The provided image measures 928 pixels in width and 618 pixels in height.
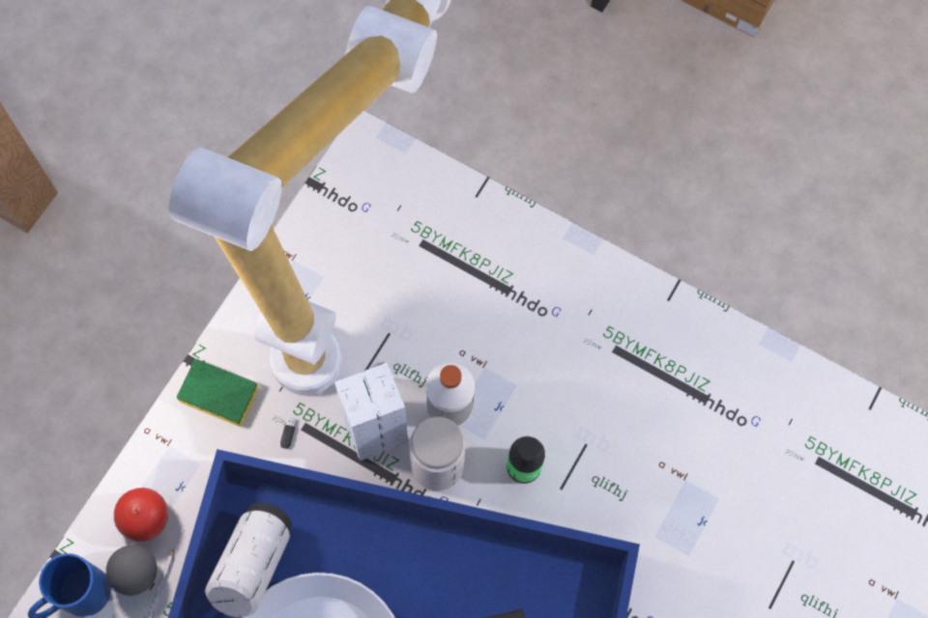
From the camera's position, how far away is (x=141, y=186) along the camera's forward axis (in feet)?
10.393

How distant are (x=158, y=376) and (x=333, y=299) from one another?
1.046 meters

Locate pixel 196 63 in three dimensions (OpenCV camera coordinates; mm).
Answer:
(-627, -577, 3274)

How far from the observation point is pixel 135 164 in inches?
125.42

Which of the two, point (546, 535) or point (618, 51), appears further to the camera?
point (618, 51)

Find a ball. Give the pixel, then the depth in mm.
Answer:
[130, 570], 1894 mm

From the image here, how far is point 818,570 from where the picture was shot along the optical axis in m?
1.977

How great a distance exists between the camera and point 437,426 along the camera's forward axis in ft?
6.185

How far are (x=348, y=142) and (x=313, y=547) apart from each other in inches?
25.05

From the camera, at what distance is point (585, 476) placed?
2.016m

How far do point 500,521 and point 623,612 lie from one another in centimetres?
20.6

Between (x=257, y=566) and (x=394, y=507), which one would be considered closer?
(x=257, y=566)

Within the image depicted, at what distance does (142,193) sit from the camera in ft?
10.375

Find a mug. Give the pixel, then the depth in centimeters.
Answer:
(71, 586), 194.9 centimeters

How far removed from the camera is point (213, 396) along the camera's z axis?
2.021 meters

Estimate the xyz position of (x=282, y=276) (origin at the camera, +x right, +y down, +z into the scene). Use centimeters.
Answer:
(-20.9, -3.7, 161.0)

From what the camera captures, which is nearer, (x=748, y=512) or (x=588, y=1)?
(x=748, y=512)

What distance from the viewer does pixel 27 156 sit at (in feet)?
9.671

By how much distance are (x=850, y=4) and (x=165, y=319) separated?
69.97 inches
